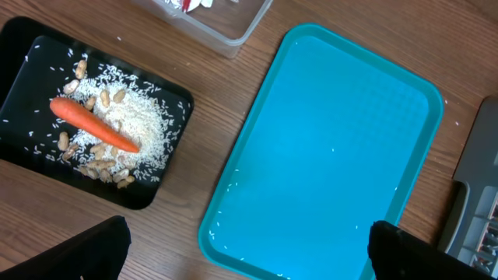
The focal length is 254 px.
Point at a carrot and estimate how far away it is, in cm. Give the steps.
Pixel: (92, 124)
Edge pixels: (52, 100), (136, 152)
Apparent span = √((136 − 52)² + (152 − 100)²) = 99 px
True span ≈ 13.2 cm
Distance from the camera = focal length × true span / apparent span = 254 × 13.2 / 99 = 33.9 cm
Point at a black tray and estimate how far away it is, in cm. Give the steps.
Pixel: (23, 54)
Edge pixels: (50, 177), (105, 53)
Apparent span = √((105 − 50)² + (177 − 53)²) = 136 px
True span ≈ 19.3 cm
Distance from the camera = focal length × true span / apparent span = 254 × 19.3 / 136 = 36.0 cm
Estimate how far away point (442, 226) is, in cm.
45.1
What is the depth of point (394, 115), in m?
0.434
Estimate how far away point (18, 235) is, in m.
0.373
